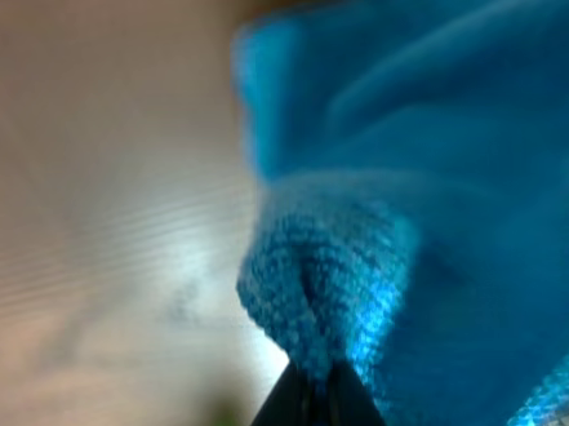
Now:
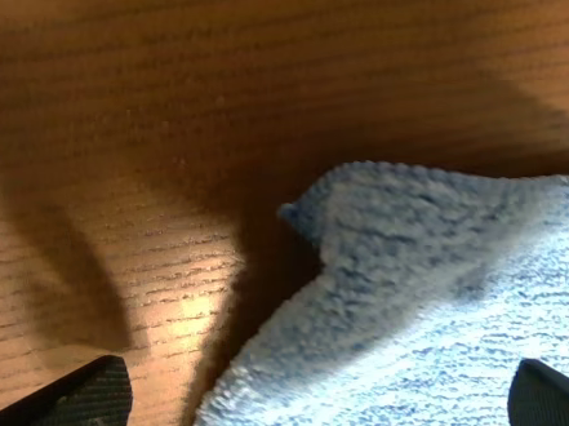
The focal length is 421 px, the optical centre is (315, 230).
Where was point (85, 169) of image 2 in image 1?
[223, 29]
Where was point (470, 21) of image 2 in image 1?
out of view
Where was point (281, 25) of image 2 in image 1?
out of view
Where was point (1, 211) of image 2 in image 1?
[197, 48]
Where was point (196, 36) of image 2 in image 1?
out of view
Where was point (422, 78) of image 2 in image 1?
out of view
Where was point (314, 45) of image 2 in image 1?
out of view
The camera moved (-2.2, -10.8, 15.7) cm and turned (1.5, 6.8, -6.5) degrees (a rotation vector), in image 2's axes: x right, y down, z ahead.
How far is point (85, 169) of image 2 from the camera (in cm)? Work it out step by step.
In image 1: (223, 29)
Lens distortion: small
Without the rotation = (223, 29) rotated by (-1.5, -6.8, 6.5) degrees = (194, 24)
Parallax in y = 24 - 169 = -145 px
Pixels from centre = 24 - 230 = -206 px
Depth = (focal length × move down - pixels from centre × move ahead) / parallax = (421 × (-10.8) - (-206) × 15.7) / (-145) = (-4546.8 - (-3234.2)) / (-145) = -1312.6 / (-145) = 9.1 cm
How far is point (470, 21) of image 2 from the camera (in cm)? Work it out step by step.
In image 1: out of view, so can't triangulate
Estimated depth ≈ 9.3 cm
